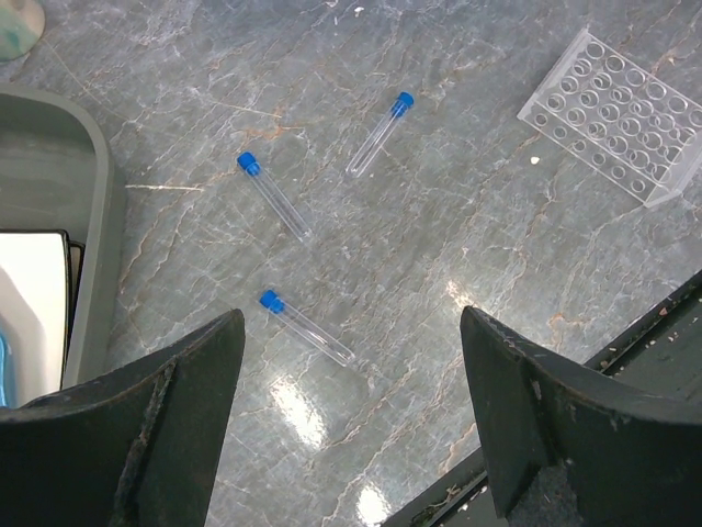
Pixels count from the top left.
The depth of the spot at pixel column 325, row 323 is 333 mm.
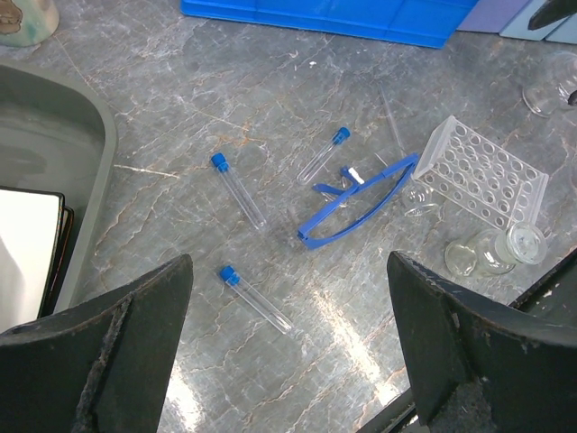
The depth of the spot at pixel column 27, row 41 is 353 mm.
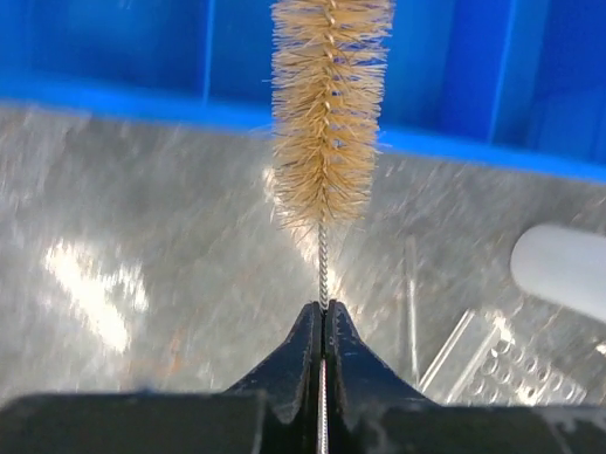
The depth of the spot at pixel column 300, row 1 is 108 mm.
